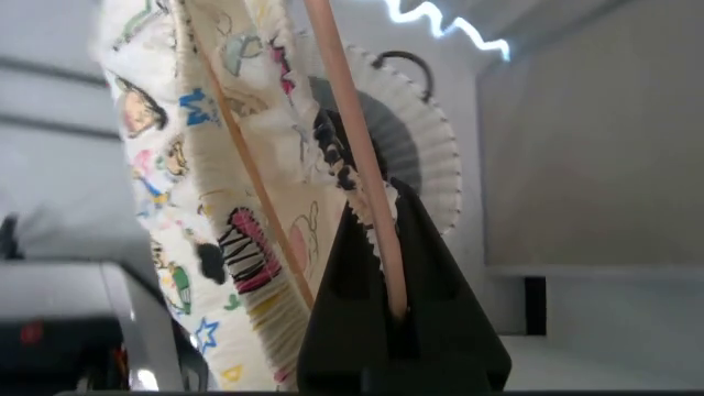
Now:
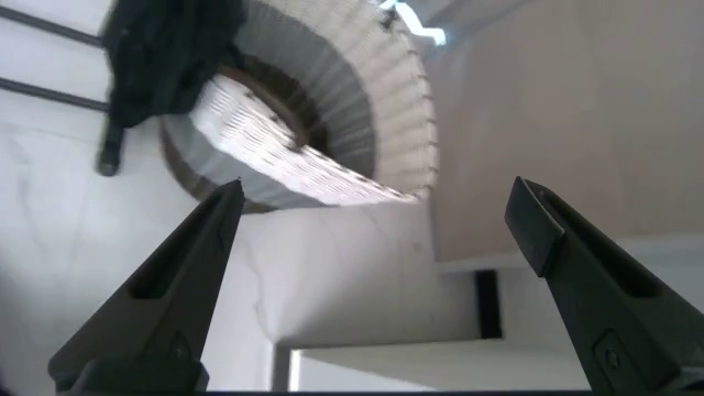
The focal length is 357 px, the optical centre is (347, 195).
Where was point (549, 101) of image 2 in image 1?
[598, 127]
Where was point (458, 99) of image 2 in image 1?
[514, 117]
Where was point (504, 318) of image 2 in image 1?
[549, 319]
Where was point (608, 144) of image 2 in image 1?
[649, 174]
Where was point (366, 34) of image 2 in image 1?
[411, 104]
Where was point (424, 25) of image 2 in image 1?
[487, 40]
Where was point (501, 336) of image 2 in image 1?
[544, 334]
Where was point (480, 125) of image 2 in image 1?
[532, 144]
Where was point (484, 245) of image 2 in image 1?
[529, 255]
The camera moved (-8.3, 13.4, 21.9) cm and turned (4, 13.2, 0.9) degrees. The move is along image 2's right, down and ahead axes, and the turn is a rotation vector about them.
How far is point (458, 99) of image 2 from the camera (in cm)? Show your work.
Match in image 1: (514, 117)
Lens distortion: small
Without the rotation = (514, 117) rotated by (-4, -13.2, -0.9) degrees = (420, 146)
Disparity in y = 146 - 99 = 47 px
Pixels from centre = 146 - 195 = -49 px
Depth = (focal length * move down - pixels from centre * move ahead) / disparity = (357 * 13.4 - (-49) * 21.9) / 47 = (4783.8 - (-1073.1)) / 47 = 5856.9 / 47 = 124.6 cm
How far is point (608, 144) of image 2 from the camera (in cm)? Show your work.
Match in image 1: (649, 174)
Lens distortion: too large to triangulate
Depth ~ 89.1 cm
